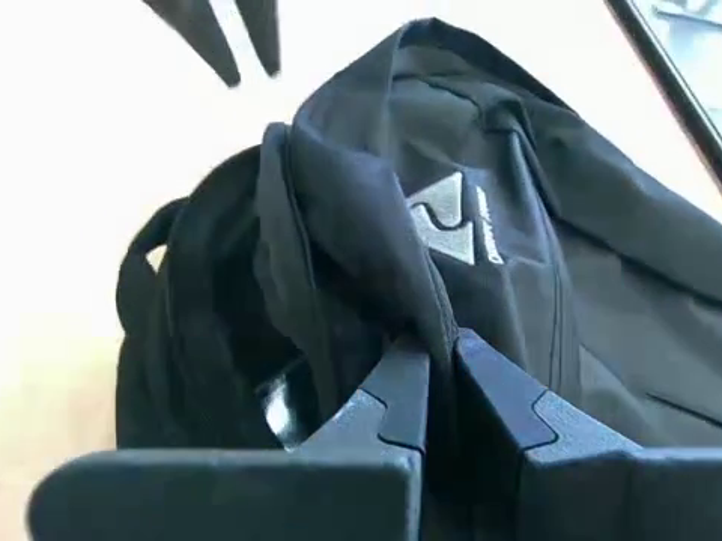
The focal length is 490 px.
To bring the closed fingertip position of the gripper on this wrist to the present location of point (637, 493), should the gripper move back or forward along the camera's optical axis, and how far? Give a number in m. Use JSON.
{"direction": "back", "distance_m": 0.073}

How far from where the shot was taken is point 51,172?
0.315m

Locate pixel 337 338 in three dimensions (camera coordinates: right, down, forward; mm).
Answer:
(-5, 17, 121)

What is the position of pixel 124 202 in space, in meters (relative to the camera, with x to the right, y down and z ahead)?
(-0.146, -0.043, 0.316)

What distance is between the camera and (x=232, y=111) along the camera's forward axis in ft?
1.228

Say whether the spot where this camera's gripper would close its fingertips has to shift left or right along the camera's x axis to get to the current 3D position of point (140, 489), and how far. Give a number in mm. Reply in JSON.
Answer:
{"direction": "left", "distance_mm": 36}

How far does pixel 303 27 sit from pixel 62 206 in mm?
260

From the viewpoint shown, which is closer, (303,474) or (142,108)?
(303,474)

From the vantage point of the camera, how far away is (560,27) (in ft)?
1.848

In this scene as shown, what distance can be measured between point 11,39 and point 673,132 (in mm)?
611

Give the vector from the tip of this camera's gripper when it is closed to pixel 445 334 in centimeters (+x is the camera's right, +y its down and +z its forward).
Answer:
(-0.3, -0.6, -1.1)

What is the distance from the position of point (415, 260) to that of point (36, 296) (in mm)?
251

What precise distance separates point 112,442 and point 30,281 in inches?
3.98

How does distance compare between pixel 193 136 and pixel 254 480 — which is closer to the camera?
pixel 254 480

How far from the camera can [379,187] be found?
0.122 meters

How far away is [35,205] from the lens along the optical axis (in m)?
0.301

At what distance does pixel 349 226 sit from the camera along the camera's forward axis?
0.120 m

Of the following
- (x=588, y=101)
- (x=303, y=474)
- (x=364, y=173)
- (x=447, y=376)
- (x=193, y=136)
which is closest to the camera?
(x=303, y=474)

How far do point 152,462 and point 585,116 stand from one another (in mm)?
545

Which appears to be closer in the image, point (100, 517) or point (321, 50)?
point (100, 517)

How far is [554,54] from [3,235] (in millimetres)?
532

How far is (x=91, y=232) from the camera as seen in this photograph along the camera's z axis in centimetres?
30.1

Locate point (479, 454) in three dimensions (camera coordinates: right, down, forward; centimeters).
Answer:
(1.8, 2.9, 7.4)

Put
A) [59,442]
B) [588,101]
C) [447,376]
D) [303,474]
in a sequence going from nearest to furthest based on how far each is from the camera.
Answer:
[303,474] → [447,376] → [59,442] → [588,101]

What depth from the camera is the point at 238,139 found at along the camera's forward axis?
0.364 meters

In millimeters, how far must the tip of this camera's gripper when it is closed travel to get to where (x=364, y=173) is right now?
51

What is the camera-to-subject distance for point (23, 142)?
32.0 cm
